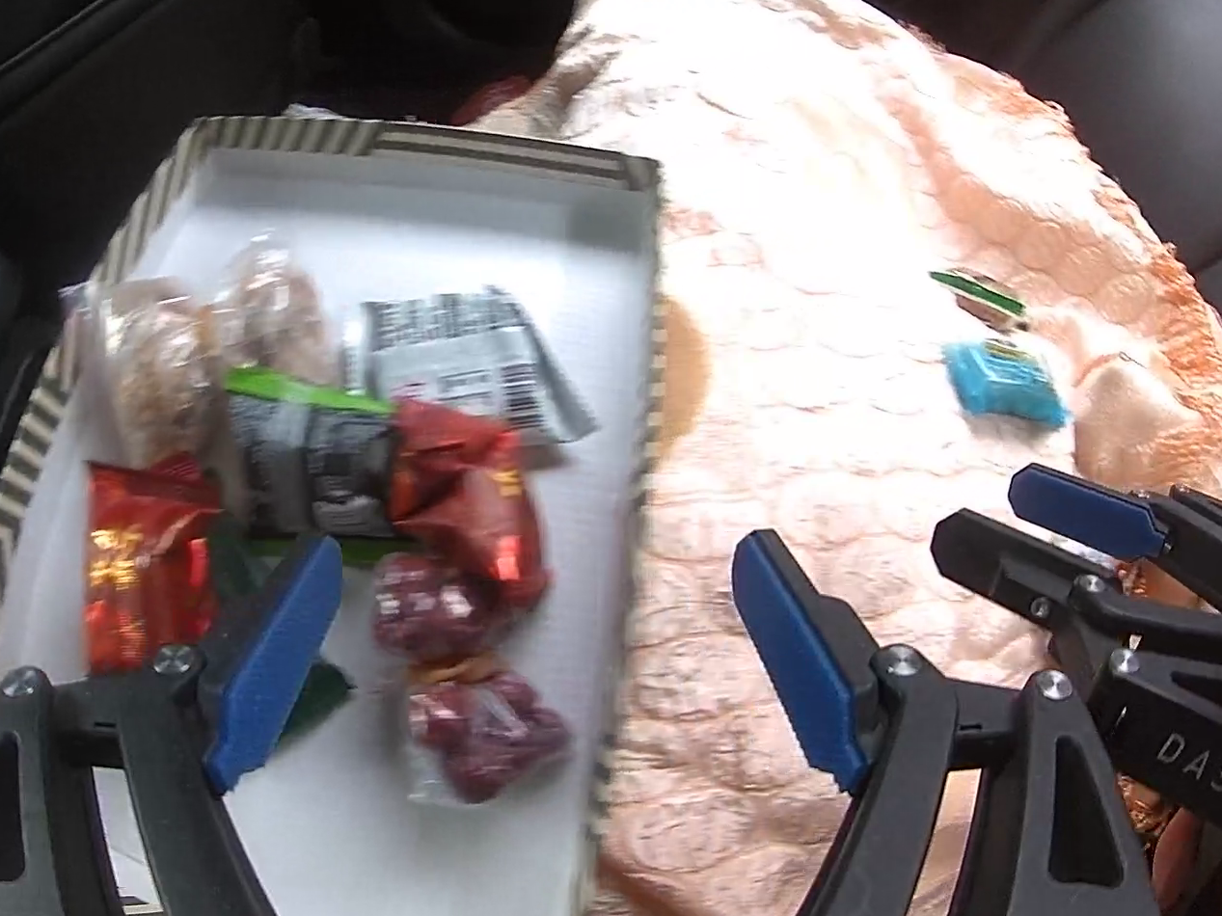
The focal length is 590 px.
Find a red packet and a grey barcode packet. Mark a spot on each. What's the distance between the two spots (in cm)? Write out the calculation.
Red packet: pixel (144, 564), depth ≈ 13.2 cm
Grey barcode packet: pixel (467, 362), depth ≈ 20.1 cm
Gap across the image ≈ 10.2 cm
Depth gap = 20.1 - 13.2 = 6.9 cm
Straight-line distance = √(gap across the image² + depth gap²) = √(10.2² + 6.9²) = 12.3 cm
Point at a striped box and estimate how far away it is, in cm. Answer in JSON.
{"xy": [409, 145], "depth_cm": 24.5}
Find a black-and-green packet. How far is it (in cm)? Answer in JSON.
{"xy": [312, 458], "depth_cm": 16.6}
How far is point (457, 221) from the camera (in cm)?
25.6
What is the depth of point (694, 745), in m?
0.158
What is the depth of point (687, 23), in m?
0.381
